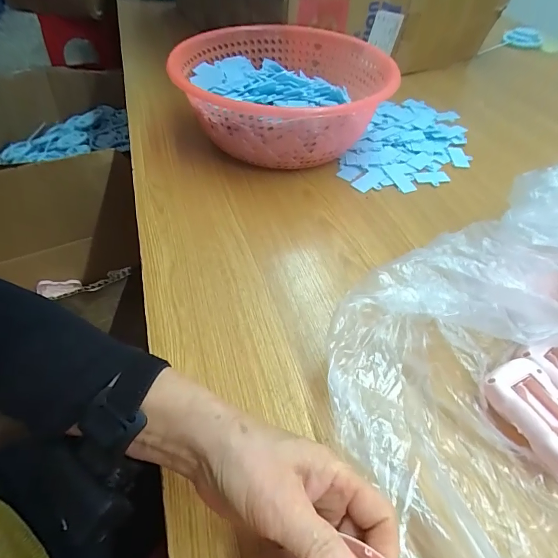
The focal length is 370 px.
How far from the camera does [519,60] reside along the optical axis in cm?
103.8

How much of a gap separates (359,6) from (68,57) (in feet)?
7.056

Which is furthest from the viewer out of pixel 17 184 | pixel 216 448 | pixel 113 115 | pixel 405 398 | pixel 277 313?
pixel 113 115

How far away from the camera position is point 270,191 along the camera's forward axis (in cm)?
53.2

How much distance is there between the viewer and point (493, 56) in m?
1.037

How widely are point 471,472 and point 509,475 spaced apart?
0.098 ft

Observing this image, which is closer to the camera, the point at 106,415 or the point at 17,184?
the point at 106,415

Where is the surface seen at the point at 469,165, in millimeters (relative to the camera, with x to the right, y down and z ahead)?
(319, -189, 613)

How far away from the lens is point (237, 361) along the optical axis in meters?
0.339

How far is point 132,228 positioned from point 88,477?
751 mm

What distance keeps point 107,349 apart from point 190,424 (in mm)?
86

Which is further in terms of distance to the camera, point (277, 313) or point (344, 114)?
point (344, 114)

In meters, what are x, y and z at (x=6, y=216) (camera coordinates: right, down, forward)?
(-0.657, -0.151, 0.906)

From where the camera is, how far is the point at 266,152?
1.682ft

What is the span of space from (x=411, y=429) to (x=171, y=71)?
1.654 feet

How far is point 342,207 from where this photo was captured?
50.9cm

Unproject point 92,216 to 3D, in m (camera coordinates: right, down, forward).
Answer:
(-0.443, -0.149, 0.887)

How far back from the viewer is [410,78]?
910 mm

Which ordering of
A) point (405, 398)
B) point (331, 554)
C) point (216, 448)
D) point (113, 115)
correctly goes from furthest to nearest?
1. point (113, 115)
2. point (405, 398)
3. point (216, 448)
4. point (331, 554)

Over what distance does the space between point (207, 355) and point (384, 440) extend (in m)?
0.171

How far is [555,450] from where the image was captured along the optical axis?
266 mm

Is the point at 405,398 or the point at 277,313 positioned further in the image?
the point at 277,313

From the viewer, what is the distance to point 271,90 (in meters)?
0.535
